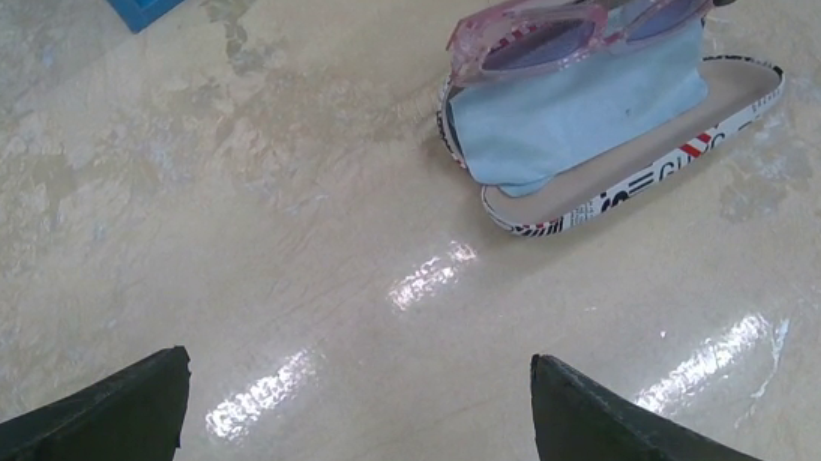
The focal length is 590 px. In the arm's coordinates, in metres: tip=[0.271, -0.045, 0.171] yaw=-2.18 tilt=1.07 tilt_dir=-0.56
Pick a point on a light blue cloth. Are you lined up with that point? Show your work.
Light blue cloth: at (524, 131)
Spot straight below the gripper: (394, 387)
Error right in the image ~ 0.070 m
Error up in the image ~ 0.130 m
Image right, in the arm's axes = (cos(yaw), sin(yaw)) = (cos(-2.18), sin(-2.18)) = (-0.572, -0.820)
Image up, in the arm's axes = (-sin(yaw), cos(yaw)) = (0.820, -0.572)
Move = error right * image right + error up * image up = 0.070 * (-0.572, -0.820) + 0.130 * (0.820, -0.572) = (0.067, -0.132) m
New position = tip + move = (0.271, -0.045) + (0.067, -0.132) = (0.338, -0.177) m
Distance to move = sqrt(0.067**2 + (-0.132)**2) = 0.148 m
Lined up (within 0.02 m)? 0.148 >= 0.02, so no
